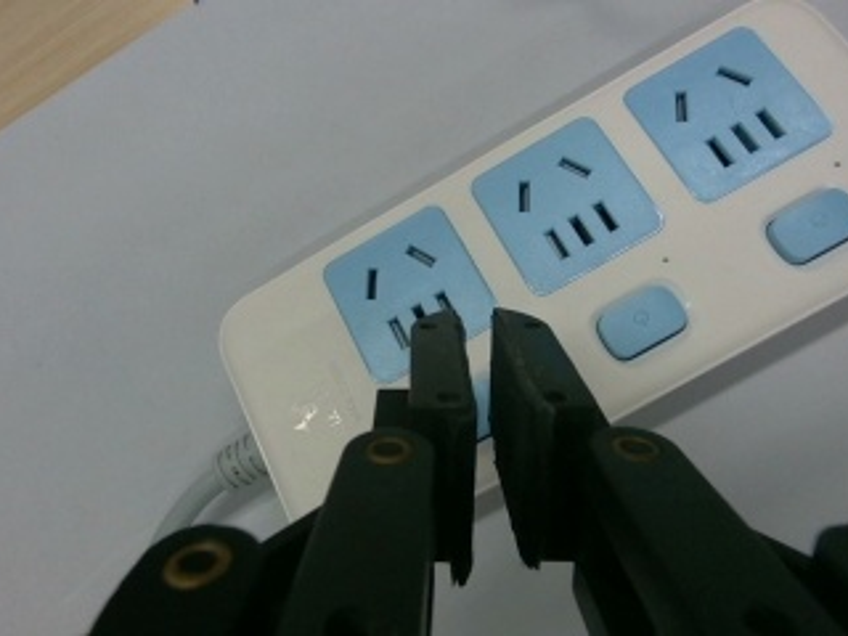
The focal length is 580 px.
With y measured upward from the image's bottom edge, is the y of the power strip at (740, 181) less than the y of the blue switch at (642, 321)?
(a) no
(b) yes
a
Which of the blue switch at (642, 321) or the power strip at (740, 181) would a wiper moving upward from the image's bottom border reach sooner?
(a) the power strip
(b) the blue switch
b
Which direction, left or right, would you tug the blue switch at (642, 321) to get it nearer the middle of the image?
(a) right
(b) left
b
